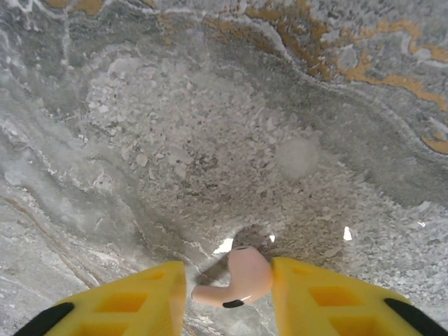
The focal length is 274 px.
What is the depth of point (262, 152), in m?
0.080
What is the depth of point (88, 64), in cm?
7.9
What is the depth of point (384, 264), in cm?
8.8
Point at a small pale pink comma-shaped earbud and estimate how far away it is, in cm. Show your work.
Location: (238, 278)
Edges: (215, 306), (263, 257)
Apparent size = sqrt((263 - 215)^2 + (306 - 257)^2) = 69 px
True size: about 2.4 cm
Distance = focal length * true size / apparent size = 274 * 2.4 / 69 = 9.5 cm
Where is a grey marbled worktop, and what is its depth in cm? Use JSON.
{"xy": [210, 105], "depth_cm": 7.8}
